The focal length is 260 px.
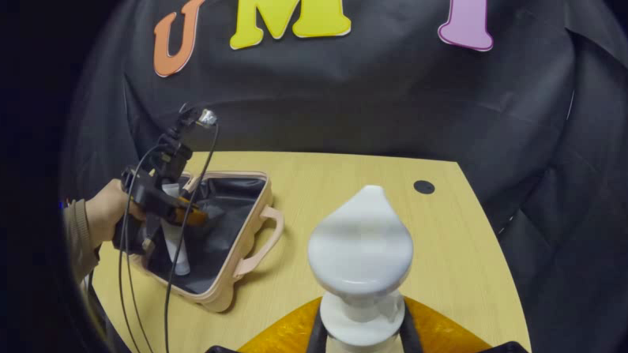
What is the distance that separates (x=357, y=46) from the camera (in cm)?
57.8

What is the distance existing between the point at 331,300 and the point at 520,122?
2.626 ft

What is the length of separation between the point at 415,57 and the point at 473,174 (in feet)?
1.500

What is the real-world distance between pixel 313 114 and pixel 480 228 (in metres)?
0.540

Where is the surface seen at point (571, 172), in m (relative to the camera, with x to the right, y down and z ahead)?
(0.815, -0.052, 0.529)

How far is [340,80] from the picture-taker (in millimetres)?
643

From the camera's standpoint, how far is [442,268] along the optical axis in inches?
14.71

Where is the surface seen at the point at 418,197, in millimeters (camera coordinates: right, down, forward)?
(236, 49, 554)

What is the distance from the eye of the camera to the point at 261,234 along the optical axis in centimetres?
48.9

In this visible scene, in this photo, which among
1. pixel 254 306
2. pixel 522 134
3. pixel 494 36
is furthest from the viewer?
pixel 522 134

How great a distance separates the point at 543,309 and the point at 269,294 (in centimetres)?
95.9

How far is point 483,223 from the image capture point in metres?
0.452

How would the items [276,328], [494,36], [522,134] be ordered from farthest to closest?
[522,134]
[494,36]
[276,328]

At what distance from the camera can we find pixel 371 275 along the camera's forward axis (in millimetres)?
73

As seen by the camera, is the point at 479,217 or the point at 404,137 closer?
the point at 479,217

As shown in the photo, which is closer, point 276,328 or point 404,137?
point 276,328

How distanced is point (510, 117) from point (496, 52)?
8.86 inches

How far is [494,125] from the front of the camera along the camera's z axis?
0.609 m

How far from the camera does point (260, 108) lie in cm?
73.4

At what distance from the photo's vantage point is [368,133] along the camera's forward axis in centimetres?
72.0

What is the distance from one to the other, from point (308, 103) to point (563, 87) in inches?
30.82

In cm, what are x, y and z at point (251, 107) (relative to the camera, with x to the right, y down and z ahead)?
(-18.9, -23.5, 73.5)

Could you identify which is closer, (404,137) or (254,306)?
(254,306)
